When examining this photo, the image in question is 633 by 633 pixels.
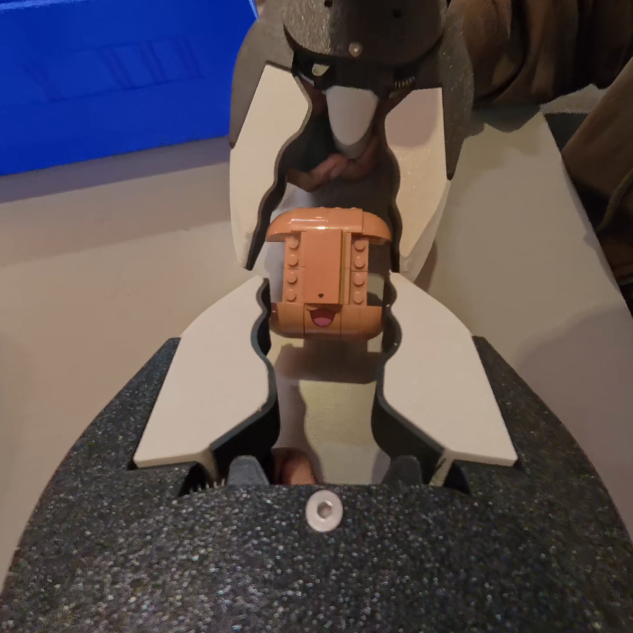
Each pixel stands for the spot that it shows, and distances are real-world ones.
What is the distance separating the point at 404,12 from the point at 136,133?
0.22 m

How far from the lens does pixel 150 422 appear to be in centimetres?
7.1

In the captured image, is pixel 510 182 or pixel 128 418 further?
pixel 510 182

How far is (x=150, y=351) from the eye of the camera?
0.644 feet

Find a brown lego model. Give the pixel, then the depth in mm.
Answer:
[324, 271], 130 mm

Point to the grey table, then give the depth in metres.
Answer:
(78, 291), 0.214 metres

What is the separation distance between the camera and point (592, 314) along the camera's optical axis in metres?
0.19

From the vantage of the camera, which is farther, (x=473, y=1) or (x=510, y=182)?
(x=510, y=182)

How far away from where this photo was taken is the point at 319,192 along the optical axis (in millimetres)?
238

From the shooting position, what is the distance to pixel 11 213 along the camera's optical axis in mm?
242

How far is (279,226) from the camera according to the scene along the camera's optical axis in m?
0.14

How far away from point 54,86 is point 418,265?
0.847ft

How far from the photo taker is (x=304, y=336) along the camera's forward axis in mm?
142

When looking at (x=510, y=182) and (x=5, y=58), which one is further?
(x=510, y=182)

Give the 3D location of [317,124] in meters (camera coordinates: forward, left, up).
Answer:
(0.173, -0.002, 0.112)

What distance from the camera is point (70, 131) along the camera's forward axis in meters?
0.23

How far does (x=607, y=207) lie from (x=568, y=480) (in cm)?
23.3

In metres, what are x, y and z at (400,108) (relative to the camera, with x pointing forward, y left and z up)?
(0.132, -0.038, 0.094)

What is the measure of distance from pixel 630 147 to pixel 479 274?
0.376 feet
